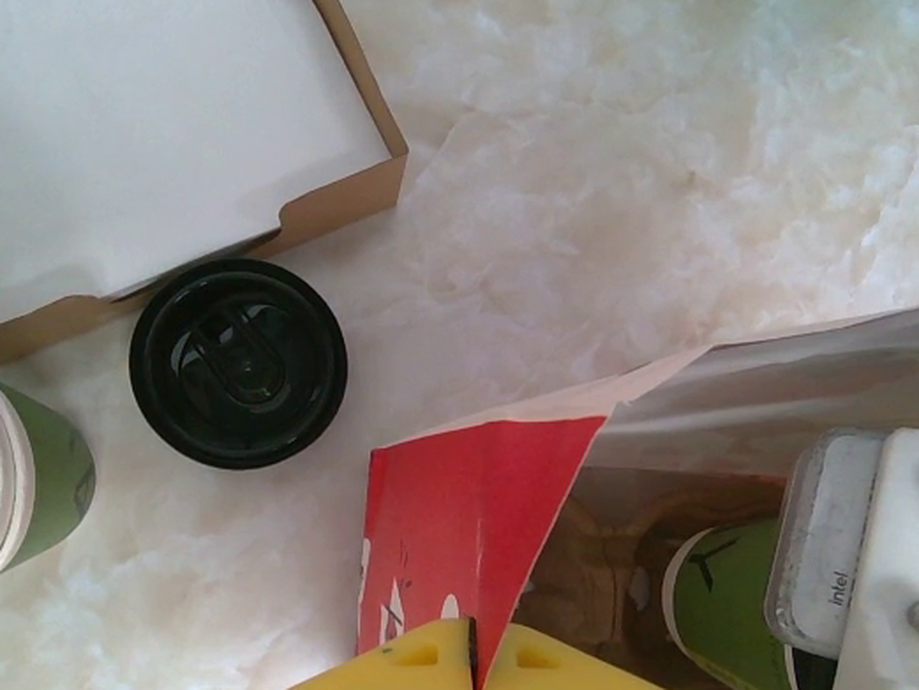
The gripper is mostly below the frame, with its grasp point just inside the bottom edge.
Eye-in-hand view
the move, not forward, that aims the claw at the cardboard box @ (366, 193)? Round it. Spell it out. five centimetres to the left and two centimetres up
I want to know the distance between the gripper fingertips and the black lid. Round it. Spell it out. twenty-five centimetres
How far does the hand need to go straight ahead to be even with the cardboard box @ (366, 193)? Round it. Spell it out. twenty-six centimetres
